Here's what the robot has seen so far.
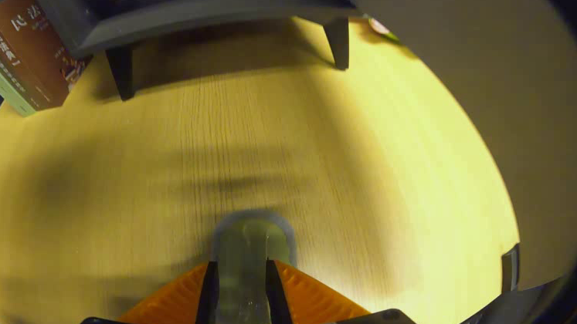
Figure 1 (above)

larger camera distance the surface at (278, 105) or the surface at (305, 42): The surface at (305, 42)
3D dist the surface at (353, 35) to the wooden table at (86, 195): 483 millimeters
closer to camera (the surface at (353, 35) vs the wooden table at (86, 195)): The wooden table at (86, 195)
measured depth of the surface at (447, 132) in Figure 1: 287 millimeters
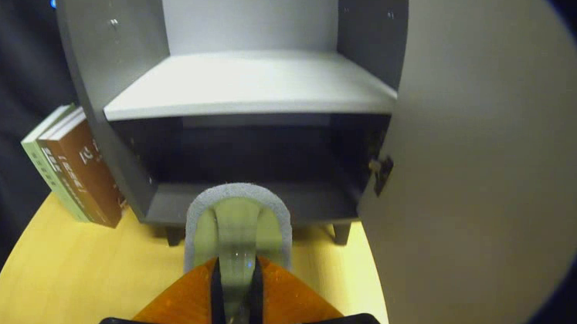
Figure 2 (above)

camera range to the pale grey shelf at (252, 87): 274 millimeters
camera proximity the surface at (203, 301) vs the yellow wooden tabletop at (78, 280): The surface at (203, 301)
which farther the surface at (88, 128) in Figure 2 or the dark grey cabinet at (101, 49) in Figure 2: The surface at (88, 128) in Figure 2
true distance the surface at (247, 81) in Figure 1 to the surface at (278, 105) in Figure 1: 61 millimeters
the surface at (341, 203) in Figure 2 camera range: 369 millimeters
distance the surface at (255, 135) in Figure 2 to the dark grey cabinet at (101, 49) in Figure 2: 358 millimeters
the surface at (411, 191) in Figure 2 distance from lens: 239 millimeters
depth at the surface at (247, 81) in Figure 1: 305 millimeters
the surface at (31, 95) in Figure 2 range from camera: 412 millimeters
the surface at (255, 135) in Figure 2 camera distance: 520 millimeters
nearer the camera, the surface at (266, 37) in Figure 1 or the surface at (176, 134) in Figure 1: The surface at (176, 134) in Figure 1
